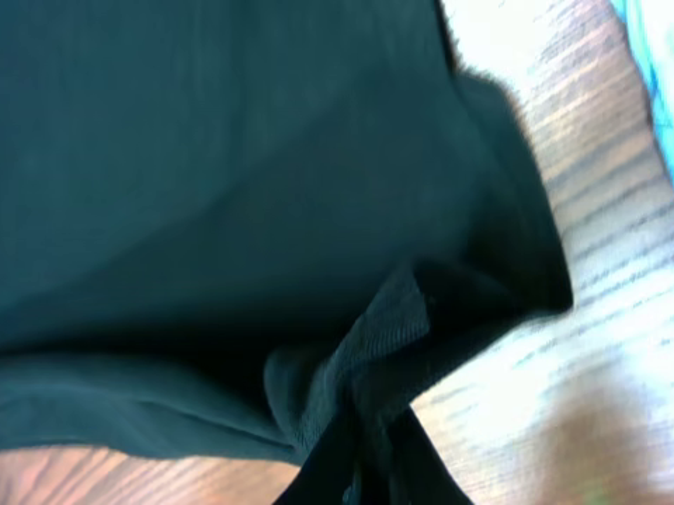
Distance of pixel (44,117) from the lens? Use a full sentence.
The distance from the camera to pixel (44,117) comes out to 24.8 cm.
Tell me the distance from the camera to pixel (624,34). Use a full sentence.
The camera is separated from pixel (624,34) by 14.6 cm.
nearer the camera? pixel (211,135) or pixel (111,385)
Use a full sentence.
In the comparison between pixel (211,135) and pixel (111,385), the closer to the camera is pixel (211,135).
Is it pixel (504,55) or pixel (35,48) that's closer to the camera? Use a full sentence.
From the camera's viewpoint, the closer of pixel (504,55) and pixel (35,48) is pixel (504,55).
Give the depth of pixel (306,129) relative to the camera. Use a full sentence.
The camera sees pixel (306,129) at a depth of 19.9 cm.
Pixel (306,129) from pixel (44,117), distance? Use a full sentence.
A string stretched from pixel (306,129) to pixel (44,117) would measure 14.8 cm.
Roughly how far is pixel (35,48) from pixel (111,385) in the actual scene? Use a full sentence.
The estimated distance from pixel (111,385) to pixel (35,48) is 18.7 cm.
